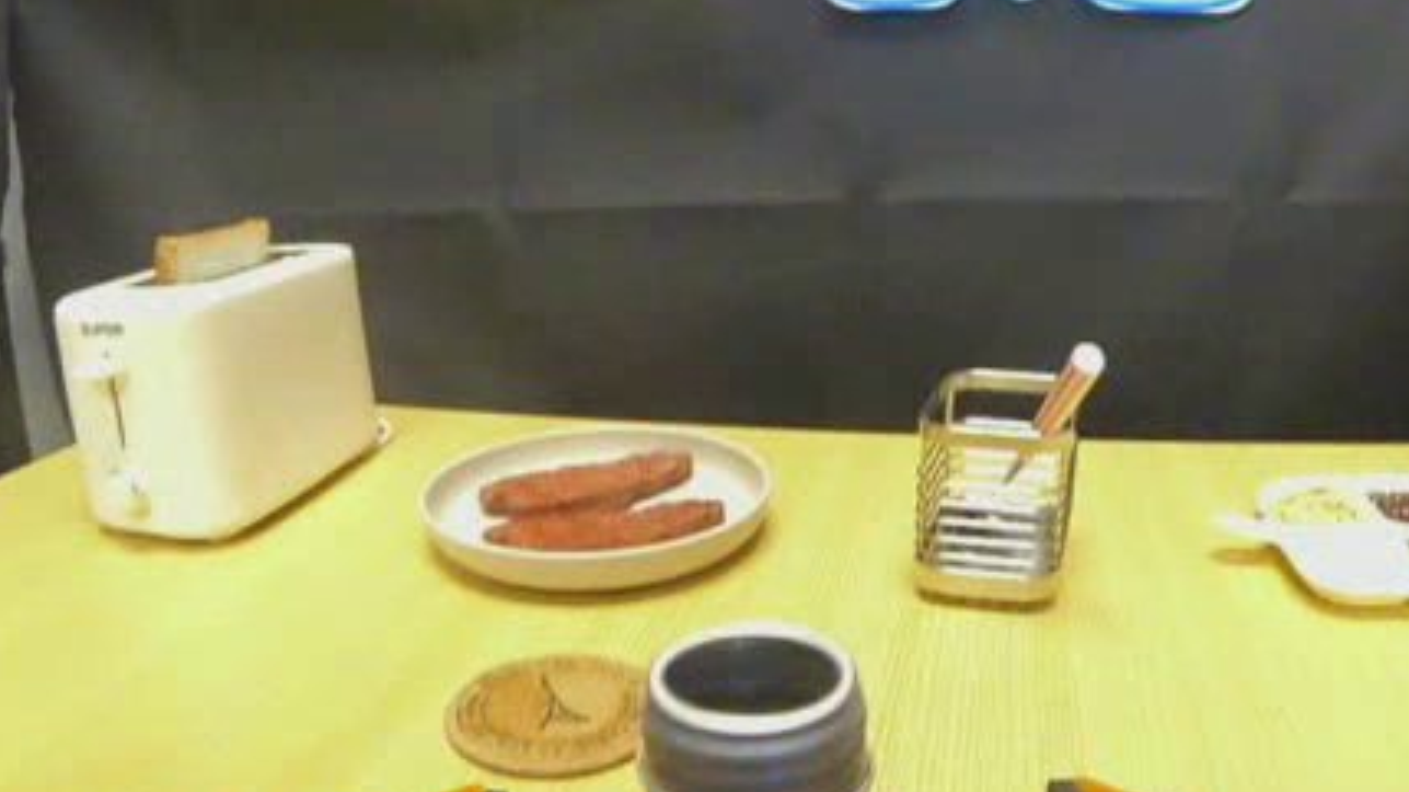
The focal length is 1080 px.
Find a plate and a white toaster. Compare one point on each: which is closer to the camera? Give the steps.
Plate: pixel (559, 573), depth ≈ 49.8 cm
White toaster: pixel (221, 376), depth ≈ 57.3 cm
Depths: 49.8 < 57.3
Closer: plate
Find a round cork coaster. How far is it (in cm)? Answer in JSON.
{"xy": [543, 721], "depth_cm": 39.3}
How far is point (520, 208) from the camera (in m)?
0.884
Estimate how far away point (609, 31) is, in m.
0.824
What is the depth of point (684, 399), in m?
0.891
